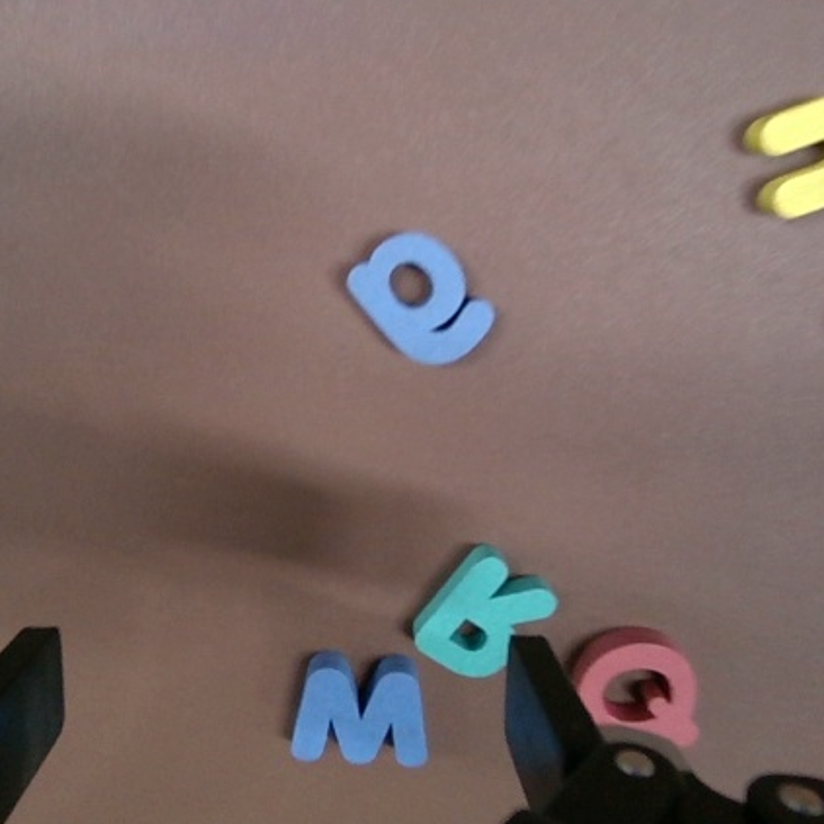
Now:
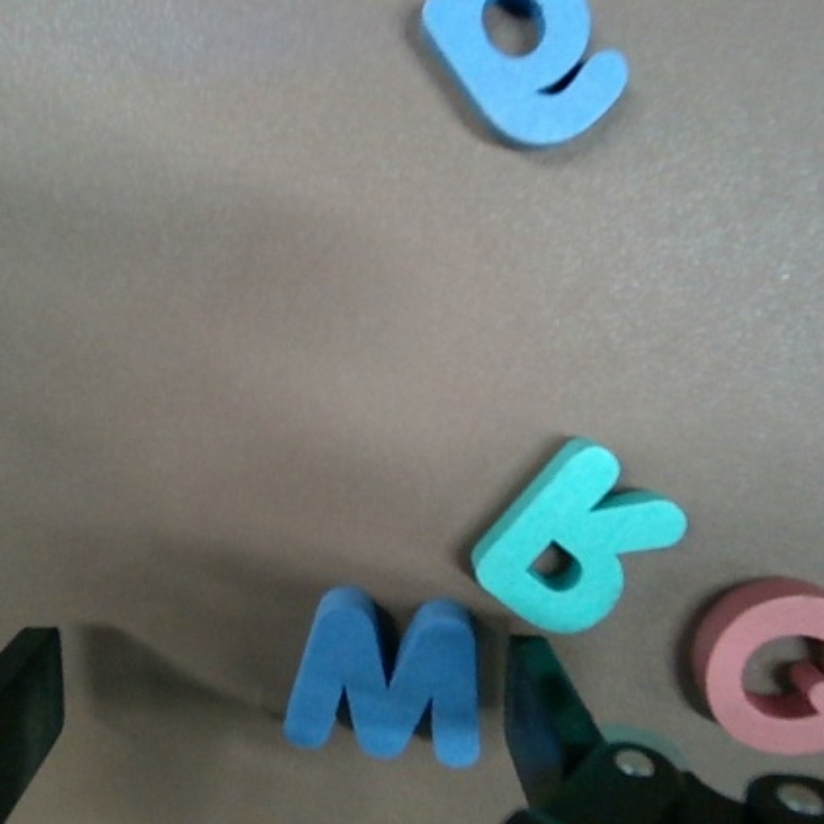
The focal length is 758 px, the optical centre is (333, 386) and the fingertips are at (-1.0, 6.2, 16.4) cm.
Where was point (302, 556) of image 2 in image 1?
[294, 630]
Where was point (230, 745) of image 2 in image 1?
[253, 759]
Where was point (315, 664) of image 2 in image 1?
[310, 705]
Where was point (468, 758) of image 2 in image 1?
[420, 760]
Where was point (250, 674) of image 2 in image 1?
[263, 710]
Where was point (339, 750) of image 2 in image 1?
[330, 760]
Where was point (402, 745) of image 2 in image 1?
[373, 754]
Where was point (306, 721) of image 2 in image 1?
[306, 743]
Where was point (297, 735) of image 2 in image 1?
[300, 752]
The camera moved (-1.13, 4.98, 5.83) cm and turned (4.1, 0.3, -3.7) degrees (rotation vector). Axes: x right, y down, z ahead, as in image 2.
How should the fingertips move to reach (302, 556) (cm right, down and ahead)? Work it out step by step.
Same point in image 1: (294, 630)
Lens distortion: small
Without the rotation = (294, 630) rotated by (-4.1, -0.3, 3.7) degrees = (271, 688)
Disparity in y = 688 - 556 = 132 px
Pixels from centre = 688 - 386 = 302 px
Depth = (focal length × move down - pixels from centre × move ahead) / disparity = (758 × 4.98 - 302 × 5.83) / 132 = (3774.84 - 1760.66) / 132 = 2014.18 / 132 = 15.3 cm
Right of the camera = (x - centre x) × depth / focal length = (302 - 333) × 15.3 / 758 = -0.6 cm
Down from the camera = (y - centre y) × depth / focal length = (556 - 386) × 15.3 / 758 = 3.4 cm
From the fingertips = (right, down, depth) - fingertips = (-0.6, 3.4, 15.3) - (-1.0, 6.2, 16.4) = (0.4, -2.8, -1.1) cm
Between the fingers? no
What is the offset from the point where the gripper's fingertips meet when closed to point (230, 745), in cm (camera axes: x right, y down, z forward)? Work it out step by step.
Same point in image 1: (253, 759)
Lens distortion: small
Without the rotation = (253, 759) rotated by (-4.1, -0.3, 3.7) degrees = (219, 823)
Disparity in y = 823 - 745 = 78 px
Pixels from centre = 823 - 386 = 437 px
Depth = (focal length × move down - pixels from centre × move ahead) / disparity = (758 × 4.98 - 437 × 5.83) / 78 = (3774.84 - 2547.71) / 78 = 1227.13 / 78 = 15.7 cm
Right of the camera = (x - centre x) × depth / focal length = (230 - 333) × 15.7 / 758 = -2.1 cm
Down from the camera = (y - centre y) × depth / focal length = (745 - 386) × 15.7 / 758 = 7.4 cm
From the fingertips = (right, down, depth) - fingertips = (-2.1, 7.4, 15.7) - (-1.0, 6.2, 16.4) = (-1.1, 1.2, -0.7) cm
Between the fingers? maybe
